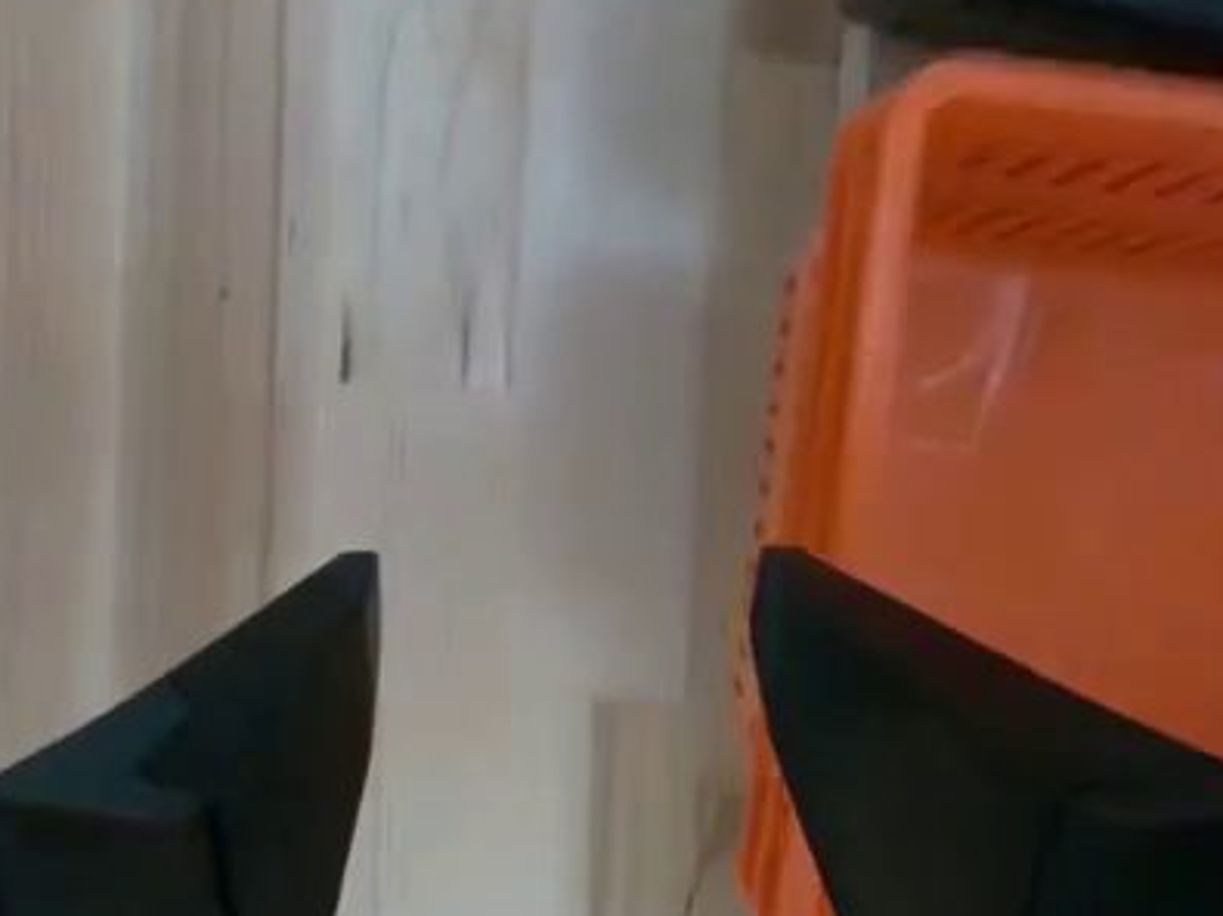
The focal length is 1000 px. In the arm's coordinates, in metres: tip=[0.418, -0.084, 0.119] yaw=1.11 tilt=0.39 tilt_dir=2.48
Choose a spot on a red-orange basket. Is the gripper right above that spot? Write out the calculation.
Red-orange basket: at (1113, 450)
Going straight down, the gripper lands at: (480, 513)
Gap right in the image ≈ 0.118 m
Gap up in the image ≈ 0.015 m
Image right, in the arm's axes = (cos(yaw), sin(yaw)) = (cos(1.11), sin(1.11)) = (0.445, 0.896)
Image up, in the arm's axes = (-sin(yaw), cos(yaw)) = (-0.896, 0.445)
Move = gap right × image right + gap up × image up = 0.118 × (0.445, 0.896) + 0.015 × (-0.896, 0.445) = (0.039, 0.112) m
Goal = tip + move = (0.418, -0.084) + (0.039, 0.112) = (0.457, 0.028) m
Length of the move = √(0.039² + 0.112²) = 0.119 m
Lined up (within 0.02 m)? 0.119 ≥ 0.02, so no
